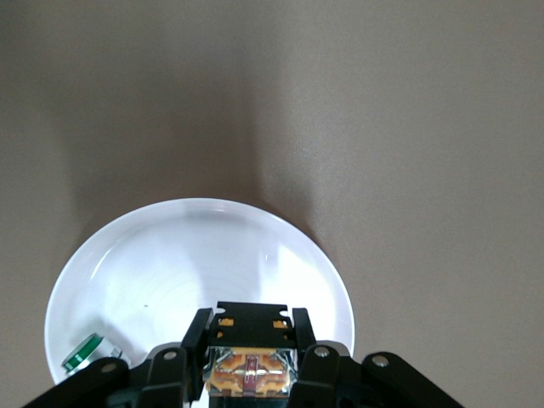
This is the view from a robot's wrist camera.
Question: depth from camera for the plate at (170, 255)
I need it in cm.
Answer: Estimated at 19.9 cm.

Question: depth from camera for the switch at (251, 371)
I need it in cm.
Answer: Estimated at 12.1 cm.

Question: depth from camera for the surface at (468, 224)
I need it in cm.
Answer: Estimated at 21.0 cm.

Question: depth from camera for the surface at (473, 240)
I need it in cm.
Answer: Estimated at 21.3 cm.

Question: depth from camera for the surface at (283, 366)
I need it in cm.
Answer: Estimated at 12.2 cm.

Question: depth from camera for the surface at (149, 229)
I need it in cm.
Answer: Estimated at 19.2 cm.

